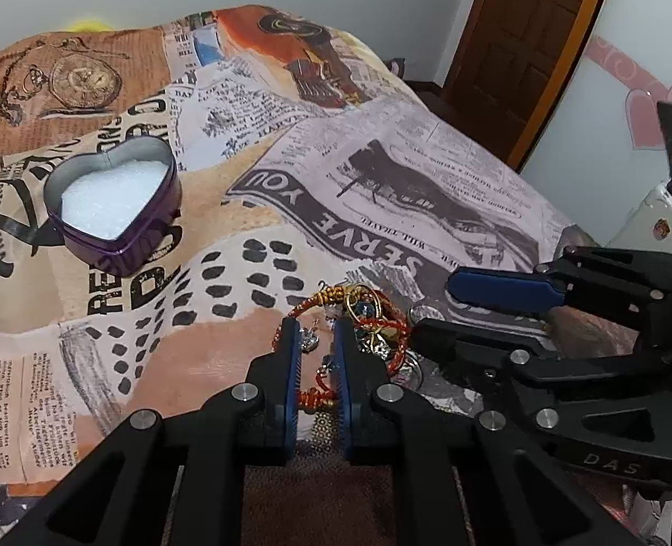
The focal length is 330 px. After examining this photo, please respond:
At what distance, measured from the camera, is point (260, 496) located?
8.8cm

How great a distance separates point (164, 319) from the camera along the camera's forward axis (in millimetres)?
136

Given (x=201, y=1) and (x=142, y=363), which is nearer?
(x=142, y=363)

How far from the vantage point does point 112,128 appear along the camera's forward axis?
0.770 feet

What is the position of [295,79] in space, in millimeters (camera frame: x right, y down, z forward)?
(-53, -265, 400)

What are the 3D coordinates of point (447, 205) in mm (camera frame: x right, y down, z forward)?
(85, -50, 238)

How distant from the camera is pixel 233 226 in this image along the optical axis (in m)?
0.17

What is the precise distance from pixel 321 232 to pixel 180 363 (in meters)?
0.10

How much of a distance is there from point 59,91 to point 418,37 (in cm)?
193.7

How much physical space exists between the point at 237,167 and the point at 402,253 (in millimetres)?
134

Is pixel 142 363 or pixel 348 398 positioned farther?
pixel 142 363

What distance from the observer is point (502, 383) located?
0.10m

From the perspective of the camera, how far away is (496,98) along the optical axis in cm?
160.3

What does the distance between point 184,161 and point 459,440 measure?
0.852 feet

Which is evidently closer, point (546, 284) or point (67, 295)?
point (546, 284)

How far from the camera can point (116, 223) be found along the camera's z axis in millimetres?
166

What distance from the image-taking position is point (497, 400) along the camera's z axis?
4.27 inches

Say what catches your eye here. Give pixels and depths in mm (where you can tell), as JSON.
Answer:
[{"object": "red bracelet", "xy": [313, 397]}, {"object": "wooden door", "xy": [535, 4], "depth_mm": 1099}, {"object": "open purple heart-shaped tin", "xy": [118, 207], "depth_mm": 174}, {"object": "newspaper-print spread", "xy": [399, 177], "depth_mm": 250}]
